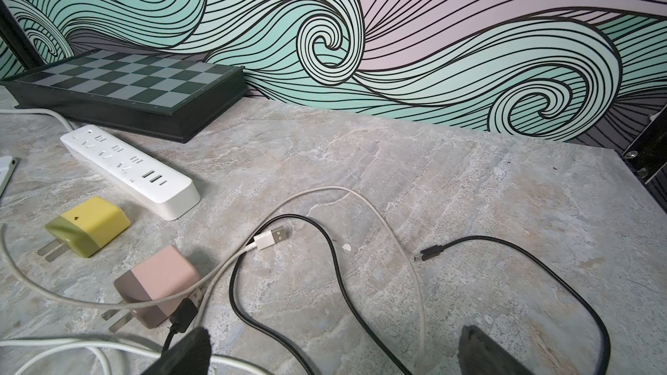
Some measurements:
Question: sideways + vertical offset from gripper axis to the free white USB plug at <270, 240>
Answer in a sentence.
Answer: The sideways and vertical offset from the gripper's axis to the free white USB plug at <270, 240> is 2.2 in to the left and 2.0 in down.

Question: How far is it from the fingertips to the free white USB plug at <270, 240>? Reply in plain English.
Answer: Distance from the fingertips to the free white USB plug at <270, 240>: 5.9 in.

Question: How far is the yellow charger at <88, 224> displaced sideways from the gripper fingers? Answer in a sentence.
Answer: To line the gripper up with the yellow charger at <88, 224>, it needs to move 8.7 in to the left.

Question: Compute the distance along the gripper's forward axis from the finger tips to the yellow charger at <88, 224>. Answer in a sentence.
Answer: Measured along the approach axis, the fingertips are short of the yellow charger at <88, 224> by 5.2 in.

